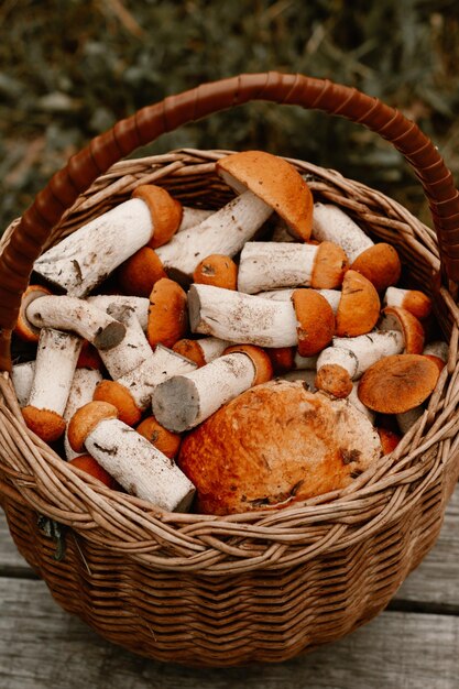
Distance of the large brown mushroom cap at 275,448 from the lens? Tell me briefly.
Around 83.6 centimetres.
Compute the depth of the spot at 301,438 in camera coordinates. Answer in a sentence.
Its depth is about 84.0 centimetres.
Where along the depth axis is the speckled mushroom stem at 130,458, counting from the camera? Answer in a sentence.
I'd estimate 86.0 centimetres.
